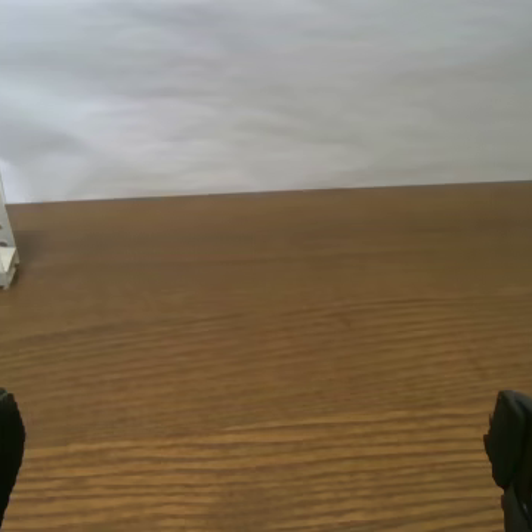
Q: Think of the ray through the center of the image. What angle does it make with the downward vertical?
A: 59 deg
